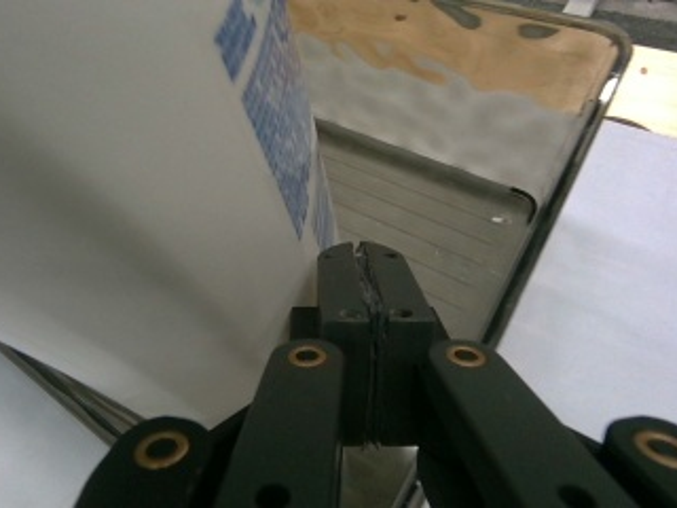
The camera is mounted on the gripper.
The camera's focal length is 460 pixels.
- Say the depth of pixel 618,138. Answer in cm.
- It's roughly 20.2 cm from the lens.
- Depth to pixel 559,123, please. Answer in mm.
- About 159 mm.
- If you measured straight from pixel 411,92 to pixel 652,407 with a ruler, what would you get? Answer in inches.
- The distance is about 5.3 in.
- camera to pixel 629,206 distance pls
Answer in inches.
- Close to 7.3 in.
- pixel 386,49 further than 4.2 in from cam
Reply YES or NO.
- YES
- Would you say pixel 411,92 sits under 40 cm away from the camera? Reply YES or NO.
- YES
